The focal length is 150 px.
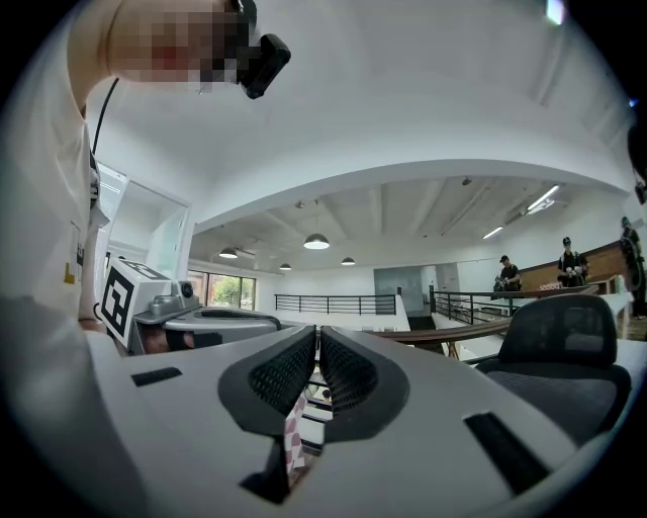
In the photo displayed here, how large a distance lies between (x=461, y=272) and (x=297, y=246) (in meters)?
7.39

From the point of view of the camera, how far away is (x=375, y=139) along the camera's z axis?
1.10 metres

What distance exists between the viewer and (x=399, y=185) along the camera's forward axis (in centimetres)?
334.1

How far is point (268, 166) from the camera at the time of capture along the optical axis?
60.42 inches

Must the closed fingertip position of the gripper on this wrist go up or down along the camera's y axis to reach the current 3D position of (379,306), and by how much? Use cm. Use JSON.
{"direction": "down", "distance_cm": 224.8}

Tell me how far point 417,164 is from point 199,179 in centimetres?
279.5

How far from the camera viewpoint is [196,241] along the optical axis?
431.1cm

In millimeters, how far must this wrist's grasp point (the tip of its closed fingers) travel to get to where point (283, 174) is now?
1570

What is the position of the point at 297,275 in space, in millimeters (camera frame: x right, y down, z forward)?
(-1105, 1138, 7891)

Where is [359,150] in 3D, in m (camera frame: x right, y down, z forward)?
(0.342, -0.876, 1.134)

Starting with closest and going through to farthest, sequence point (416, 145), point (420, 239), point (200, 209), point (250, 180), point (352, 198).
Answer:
point (416, 145)
point (250, 180)
point (200, 209)
point (352, 198)
point (420, 239)

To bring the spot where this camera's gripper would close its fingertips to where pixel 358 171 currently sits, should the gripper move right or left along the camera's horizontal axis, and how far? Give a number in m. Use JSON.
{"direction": "right", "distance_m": 0.315}

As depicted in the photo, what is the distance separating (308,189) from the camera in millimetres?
1322

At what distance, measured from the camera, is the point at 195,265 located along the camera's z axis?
4.34 m

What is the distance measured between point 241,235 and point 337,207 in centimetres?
374.2

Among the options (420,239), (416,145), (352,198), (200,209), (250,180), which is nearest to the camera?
(416,145)

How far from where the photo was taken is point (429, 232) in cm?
553.5

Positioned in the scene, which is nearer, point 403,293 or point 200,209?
point 200,209

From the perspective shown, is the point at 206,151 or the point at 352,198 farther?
the point at 352,198

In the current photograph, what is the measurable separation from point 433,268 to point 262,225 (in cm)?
728.6

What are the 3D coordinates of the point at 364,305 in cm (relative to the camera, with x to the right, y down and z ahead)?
(202.5, 228.1, 649.5)

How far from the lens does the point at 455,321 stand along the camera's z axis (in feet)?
11.60

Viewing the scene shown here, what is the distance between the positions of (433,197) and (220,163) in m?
4.96

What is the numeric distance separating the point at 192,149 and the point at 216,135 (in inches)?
18.04

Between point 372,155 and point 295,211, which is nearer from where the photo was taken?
point 372,155

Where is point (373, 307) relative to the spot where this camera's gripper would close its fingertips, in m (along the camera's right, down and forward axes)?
(2.411, 2.292, 6.243)

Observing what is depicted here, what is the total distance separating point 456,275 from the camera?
533.0cm
